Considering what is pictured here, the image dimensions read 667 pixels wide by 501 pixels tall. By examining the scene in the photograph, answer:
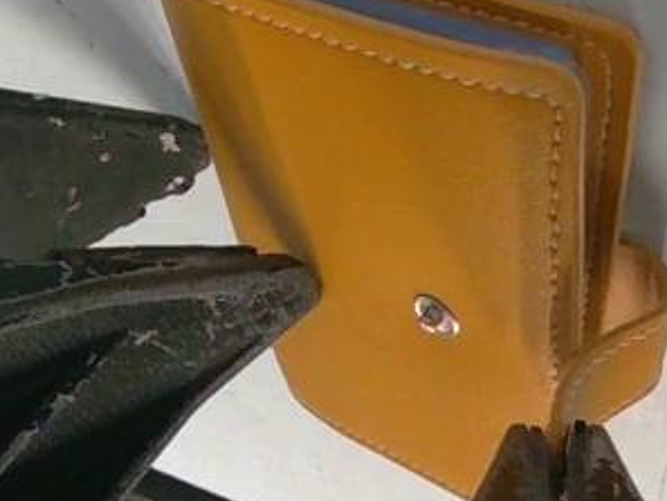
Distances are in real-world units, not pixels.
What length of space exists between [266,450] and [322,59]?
174 mm

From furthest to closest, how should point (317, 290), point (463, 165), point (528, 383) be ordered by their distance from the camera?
point (317, 290) → point (528, 383) → point (463, 165)

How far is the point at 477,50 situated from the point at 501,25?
1.5 cm

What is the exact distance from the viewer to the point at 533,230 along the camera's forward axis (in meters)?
0.132

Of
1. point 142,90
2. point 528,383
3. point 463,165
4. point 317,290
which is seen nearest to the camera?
point 463,165

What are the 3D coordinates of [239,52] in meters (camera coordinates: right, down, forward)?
(-0.013, -0.028, 0.149)

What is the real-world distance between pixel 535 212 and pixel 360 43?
0.032 metres

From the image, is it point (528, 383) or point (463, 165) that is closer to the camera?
point (463, 165)

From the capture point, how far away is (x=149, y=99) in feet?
0.671

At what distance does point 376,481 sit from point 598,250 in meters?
0.144

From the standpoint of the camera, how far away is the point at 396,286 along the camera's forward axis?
0.528ft

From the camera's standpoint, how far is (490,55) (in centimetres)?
12.0

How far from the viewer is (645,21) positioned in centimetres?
12.9

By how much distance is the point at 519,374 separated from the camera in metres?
0.153

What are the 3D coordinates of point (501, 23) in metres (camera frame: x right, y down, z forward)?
(0.023, -0.031, 0.135)

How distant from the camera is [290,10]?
137mm

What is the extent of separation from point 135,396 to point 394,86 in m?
0.068

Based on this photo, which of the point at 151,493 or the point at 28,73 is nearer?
the point at 28,73

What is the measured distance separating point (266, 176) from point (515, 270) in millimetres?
47

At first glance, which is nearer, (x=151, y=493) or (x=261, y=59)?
(x=261, y=59)

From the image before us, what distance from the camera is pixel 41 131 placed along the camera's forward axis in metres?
0.184

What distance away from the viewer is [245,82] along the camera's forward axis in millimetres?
153

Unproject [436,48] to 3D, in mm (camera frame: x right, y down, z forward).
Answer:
(13, -25, 124)
